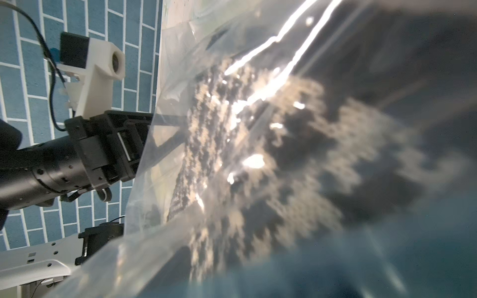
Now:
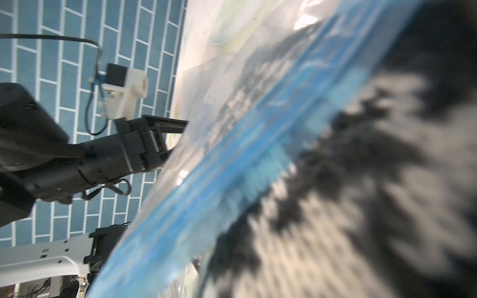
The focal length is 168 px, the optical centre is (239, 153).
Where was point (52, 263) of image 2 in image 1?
[41, 267]
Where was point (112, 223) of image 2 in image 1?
[106, 214]
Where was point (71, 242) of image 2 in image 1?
[60, 245]
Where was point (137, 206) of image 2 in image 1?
[130, 194]
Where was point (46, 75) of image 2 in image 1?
[6, 57]
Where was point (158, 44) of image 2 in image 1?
[135, 16]
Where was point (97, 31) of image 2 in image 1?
[58, 0]
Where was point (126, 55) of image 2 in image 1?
[98, 30]
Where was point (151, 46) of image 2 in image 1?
[126, 17]
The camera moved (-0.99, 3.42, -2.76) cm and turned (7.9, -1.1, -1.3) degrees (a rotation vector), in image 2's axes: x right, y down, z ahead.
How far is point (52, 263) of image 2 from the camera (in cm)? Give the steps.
Same point in image 1: (41, 267)
Lens distortion: small, but non-square pixels can throw off triangulation
Depth ≈ 30.3 cm
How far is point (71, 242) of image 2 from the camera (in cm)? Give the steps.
Same point in image 1: (60, 245)
Lens distortion: small, but non-square pixels can throw off triangulation
Depth ≈ 32.6 cm
